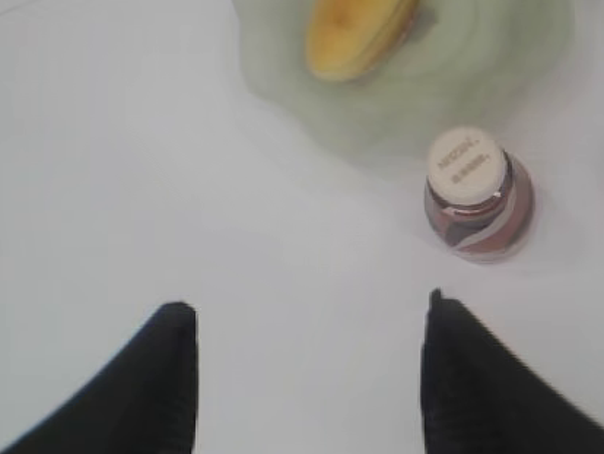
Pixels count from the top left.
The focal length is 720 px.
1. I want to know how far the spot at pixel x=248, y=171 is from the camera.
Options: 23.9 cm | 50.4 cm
50.4 cm
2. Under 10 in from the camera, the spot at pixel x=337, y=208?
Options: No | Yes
No
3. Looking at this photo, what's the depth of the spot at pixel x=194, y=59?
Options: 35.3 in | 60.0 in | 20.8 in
20.8 in
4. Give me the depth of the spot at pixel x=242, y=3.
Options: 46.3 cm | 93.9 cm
46.3 cm
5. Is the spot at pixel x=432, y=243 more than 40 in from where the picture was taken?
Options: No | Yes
No
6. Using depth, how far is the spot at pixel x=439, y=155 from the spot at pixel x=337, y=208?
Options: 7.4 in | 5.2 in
7.4 in
